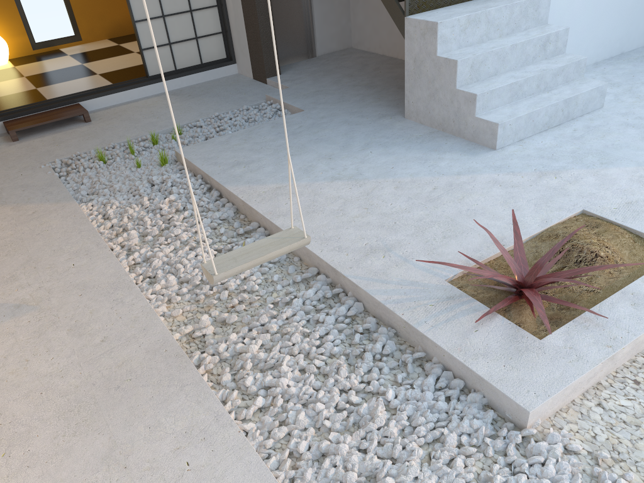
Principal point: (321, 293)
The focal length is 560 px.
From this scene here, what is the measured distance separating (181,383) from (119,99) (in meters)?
4.35

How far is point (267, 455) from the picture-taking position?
200 cm

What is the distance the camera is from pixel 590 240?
2647 millimetres

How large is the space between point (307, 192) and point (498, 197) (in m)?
1.14

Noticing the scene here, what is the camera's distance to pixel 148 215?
3.58m

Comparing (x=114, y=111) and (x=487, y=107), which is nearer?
(x=487, y=107)

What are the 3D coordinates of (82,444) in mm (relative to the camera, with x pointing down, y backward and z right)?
(561, -2065, -892)

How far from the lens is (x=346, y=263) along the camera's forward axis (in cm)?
279

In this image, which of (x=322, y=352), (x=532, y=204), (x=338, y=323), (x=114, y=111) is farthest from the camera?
(x=114, y=111)

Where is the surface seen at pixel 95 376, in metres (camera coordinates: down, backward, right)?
(0.35, -2.36, -0.96)

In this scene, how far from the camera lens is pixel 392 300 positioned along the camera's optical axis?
2509mm

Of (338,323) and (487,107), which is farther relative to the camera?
(487,107)

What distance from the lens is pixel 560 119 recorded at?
3.97 meters

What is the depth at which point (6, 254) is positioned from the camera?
3.30 m

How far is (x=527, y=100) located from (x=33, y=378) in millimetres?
3571

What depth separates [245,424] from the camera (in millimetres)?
2111

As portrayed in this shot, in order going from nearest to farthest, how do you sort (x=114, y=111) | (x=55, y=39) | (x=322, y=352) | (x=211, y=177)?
1. (x=322, y=352)
2. (x=211, y=177)
3. (x=114, y=111)
4. (x=55, y=39)

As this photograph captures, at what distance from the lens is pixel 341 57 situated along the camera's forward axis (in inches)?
241

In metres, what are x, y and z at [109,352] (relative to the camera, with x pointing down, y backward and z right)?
(0.26, -2.48, -0.95)

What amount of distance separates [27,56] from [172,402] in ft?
23.2

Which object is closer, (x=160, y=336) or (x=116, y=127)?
(x=160, y=336)

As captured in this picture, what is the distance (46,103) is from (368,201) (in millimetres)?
3810

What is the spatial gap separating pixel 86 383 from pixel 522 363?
177 cm
